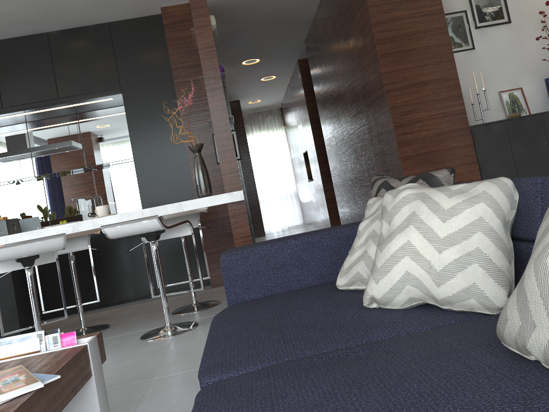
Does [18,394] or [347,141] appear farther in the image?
[347,141]

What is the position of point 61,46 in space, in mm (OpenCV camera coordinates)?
(-1950, -1452, 4534)

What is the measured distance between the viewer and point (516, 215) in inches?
54.1

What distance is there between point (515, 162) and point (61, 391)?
3.35 metres

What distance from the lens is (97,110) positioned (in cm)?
502

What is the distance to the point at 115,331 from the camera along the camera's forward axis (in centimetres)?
349

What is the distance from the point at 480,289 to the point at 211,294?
314 centimetres

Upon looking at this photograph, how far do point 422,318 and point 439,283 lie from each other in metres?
0.10

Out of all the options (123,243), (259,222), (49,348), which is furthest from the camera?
(259,222)

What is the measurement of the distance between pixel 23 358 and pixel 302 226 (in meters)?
8.20

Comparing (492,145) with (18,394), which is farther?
(492,145)

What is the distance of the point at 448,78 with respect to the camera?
3598mm

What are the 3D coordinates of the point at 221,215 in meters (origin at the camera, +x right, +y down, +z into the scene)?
(-0.47, 0.08, 4.50)

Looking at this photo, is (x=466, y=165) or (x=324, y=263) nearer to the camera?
(x=324, y=263)

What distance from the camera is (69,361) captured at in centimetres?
150

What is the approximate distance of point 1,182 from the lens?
16.3 ft

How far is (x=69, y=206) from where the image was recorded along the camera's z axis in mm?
5211

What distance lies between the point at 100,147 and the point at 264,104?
5639 millimetres

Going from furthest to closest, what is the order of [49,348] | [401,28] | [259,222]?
[259,222] → [401,28] → [49,348]

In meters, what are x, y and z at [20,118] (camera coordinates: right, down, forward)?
(-2.41, -0.83, 4.78)

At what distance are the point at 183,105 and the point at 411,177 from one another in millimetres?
2973

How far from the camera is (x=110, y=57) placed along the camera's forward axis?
180 inches

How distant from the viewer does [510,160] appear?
3.67 metres
